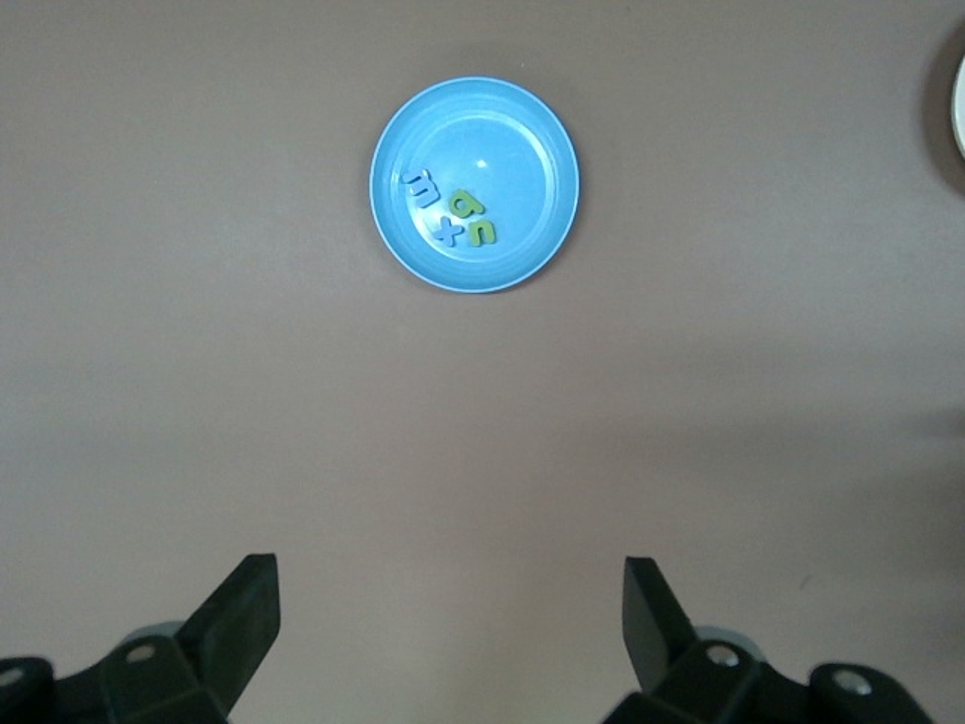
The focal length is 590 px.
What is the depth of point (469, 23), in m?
0.557
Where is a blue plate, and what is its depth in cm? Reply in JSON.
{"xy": [519, 142], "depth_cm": 56.2}
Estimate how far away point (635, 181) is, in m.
0.568
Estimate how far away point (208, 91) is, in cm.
57.9
